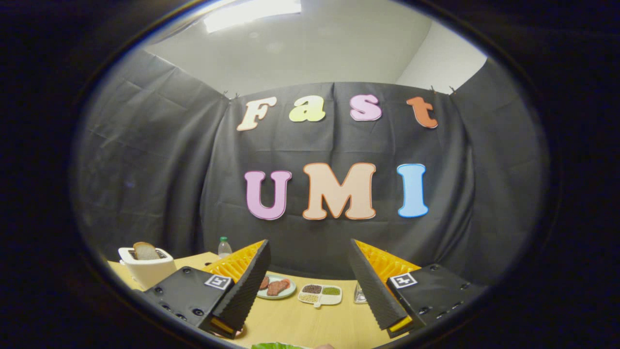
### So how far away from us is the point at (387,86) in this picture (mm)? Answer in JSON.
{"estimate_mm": 803}

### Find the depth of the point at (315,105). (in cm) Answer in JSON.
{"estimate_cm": 84.9}

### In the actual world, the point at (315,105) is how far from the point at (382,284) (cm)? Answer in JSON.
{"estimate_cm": 97.5}

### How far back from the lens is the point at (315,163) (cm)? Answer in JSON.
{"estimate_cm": 77.3}

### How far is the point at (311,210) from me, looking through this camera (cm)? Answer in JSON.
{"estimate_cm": 73.4}

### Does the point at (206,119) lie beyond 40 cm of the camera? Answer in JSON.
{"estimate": true}

